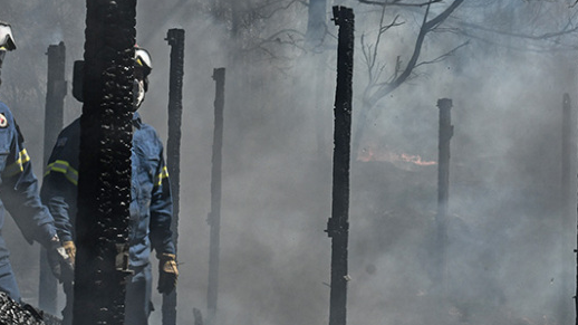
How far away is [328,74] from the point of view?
25.8 meters

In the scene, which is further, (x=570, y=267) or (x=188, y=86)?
(x=188, y=86)

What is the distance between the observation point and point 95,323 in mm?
3095

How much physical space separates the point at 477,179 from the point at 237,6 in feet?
29.4

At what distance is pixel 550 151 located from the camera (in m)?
25.3

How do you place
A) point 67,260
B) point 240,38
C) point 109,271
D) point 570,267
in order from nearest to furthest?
point 109,271 < point 67,260 < point 570,267 < point 240,38

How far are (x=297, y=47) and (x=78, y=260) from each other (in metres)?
20.9

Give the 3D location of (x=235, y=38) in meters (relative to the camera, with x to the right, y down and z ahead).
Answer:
(-1.54, -3.76, 24.32)

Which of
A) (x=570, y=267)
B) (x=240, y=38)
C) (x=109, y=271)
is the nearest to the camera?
(x=109, y=271)

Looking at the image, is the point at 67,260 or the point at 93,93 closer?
the point at 93,93

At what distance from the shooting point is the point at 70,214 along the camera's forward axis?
5290mm

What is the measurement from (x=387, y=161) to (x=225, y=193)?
22.3 feet

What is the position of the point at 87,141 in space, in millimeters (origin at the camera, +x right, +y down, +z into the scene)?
(-771, -80, 3175)

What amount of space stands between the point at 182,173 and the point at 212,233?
11.3m

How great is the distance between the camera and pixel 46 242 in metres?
4.93

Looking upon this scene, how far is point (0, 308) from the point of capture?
219 centimetres

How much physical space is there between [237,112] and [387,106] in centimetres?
627

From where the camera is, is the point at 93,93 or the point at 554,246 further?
the point at 554,246

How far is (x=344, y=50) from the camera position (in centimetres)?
674

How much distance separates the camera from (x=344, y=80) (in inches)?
269

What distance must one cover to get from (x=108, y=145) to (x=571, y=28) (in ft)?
66.2

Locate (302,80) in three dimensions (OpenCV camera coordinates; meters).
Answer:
(0.50, -2.62, 25.39)

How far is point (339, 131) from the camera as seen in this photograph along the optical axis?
267 inches
